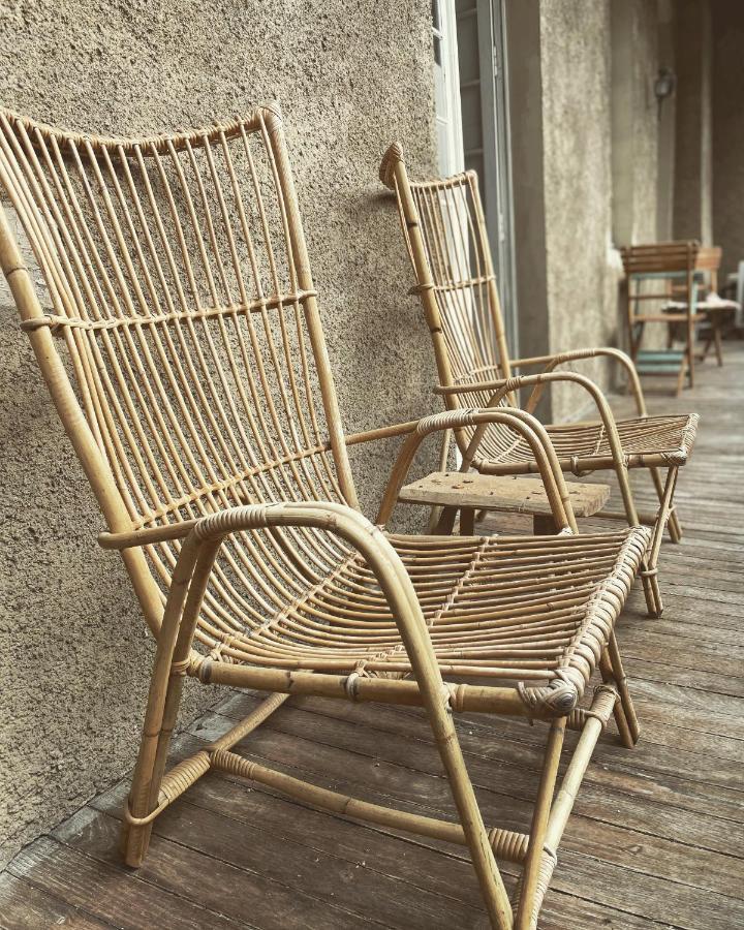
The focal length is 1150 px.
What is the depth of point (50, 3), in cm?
150.6
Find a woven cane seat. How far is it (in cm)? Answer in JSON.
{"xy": [459, 611], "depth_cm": 147.1}
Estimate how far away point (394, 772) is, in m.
1.632
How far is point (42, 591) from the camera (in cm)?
153.6
